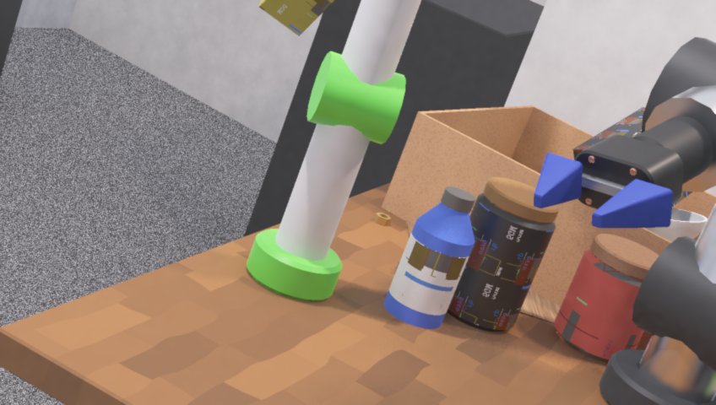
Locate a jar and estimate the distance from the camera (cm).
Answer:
[501,255], 135.3 cm

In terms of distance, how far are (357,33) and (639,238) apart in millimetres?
415

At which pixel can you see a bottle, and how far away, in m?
(433, 261), 1.313 m

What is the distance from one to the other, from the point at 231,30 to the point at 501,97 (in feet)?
5.715

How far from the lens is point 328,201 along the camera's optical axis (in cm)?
127.7

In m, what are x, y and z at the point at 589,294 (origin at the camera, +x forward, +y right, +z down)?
(1.399, 0.227, 0.090)

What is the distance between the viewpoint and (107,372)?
1.040 m

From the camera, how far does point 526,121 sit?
72.74 inches

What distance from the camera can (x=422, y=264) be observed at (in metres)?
1.317

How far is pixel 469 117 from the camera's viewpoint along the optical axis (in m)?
1.703

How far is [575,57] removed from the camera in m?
2.058

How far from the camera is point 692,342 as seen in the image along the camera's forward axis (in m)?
1.278

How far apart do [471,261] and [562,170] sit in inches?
14.97

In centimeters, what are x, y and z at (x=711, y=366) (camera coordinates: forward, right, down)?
(128.1, 31.7, 14.7)

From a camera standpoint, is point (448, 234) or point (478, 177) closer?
point (448, 234)

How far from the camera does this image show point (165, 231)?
368.9 cm

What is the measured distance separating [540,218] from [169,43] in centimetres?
375.1

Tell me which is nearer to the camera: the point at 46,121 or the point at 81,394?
the point at 81,394

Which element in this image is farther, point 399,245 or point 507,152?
point 507,152
